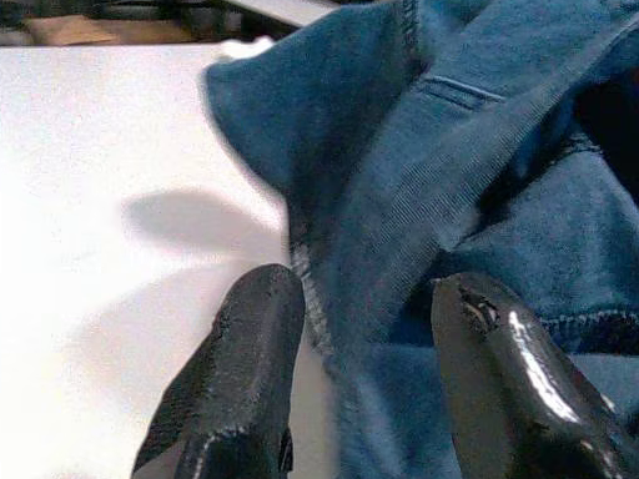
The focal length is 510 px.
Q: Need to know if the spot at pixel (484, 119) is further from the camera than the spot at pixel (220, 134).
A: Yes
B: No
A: B: No
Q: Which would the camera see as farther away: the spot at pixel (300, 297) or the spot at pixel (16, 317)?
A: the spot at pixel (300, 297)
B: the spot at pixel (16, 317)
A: B: the spot at pixel (16, 317)
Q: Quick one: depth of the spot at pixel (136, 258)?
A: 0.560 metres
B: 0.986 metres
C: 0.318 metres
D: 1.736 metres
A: C: 0.318 metres
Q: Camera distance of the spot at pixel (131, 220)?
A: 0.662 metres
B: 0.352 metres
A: B: 0.352 metres
